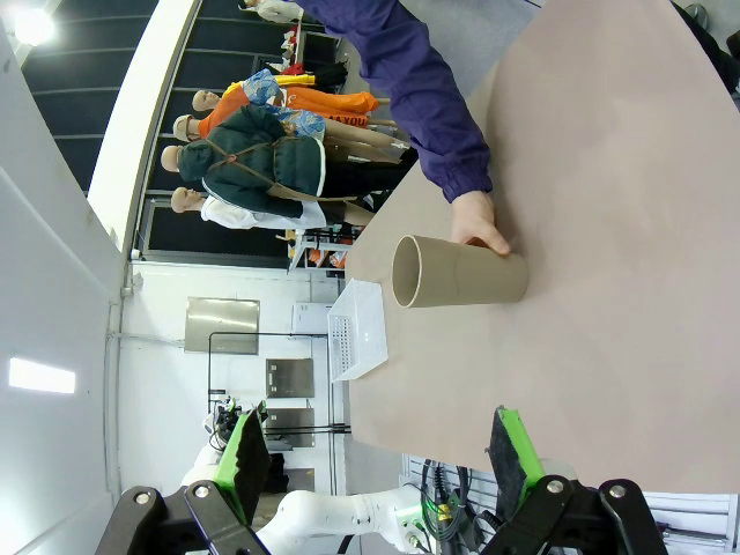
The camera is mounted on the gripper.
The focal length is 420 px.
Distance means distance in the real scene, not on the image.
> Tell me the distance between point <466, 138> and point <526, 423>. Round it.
0.4 m
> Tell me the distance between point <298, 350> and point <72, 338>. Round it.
2.3 m
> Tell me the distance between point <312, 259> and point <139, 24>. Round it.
4.2 m
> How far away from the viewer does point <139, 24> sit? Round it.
4.1 m
